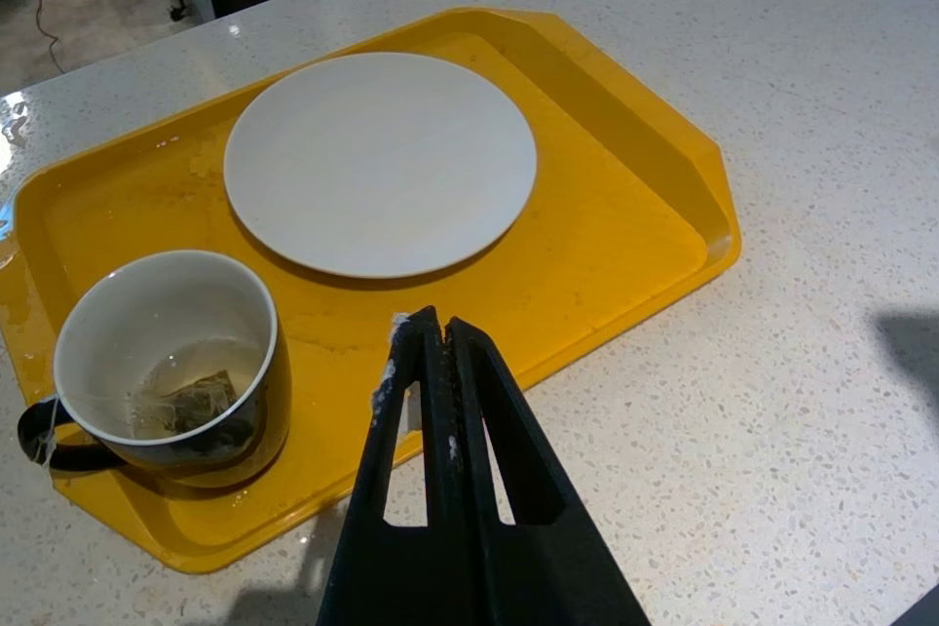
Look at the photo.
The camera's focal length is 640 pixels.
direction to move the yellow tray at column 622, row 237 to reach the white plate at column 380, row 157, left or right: left
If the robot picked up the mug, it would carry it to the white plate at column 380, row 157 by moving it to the right in the frame.
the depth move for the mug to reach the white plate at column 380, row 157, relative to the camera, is farther
